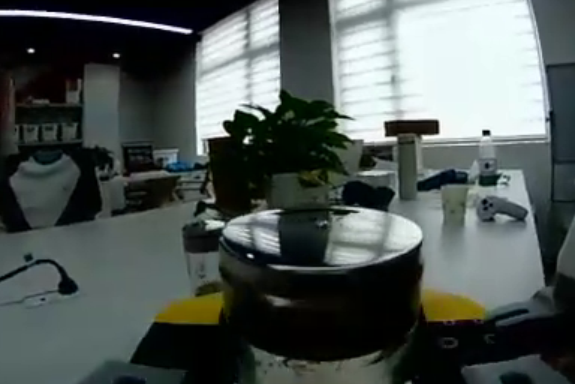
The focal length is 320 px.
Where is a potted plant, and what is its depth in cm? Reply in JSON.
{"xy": [289, 146], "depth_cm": 90.1}
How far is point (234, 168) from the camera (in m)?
1.01
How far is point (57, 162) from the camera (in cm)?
84.0
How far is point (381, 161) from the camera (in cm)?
164.7
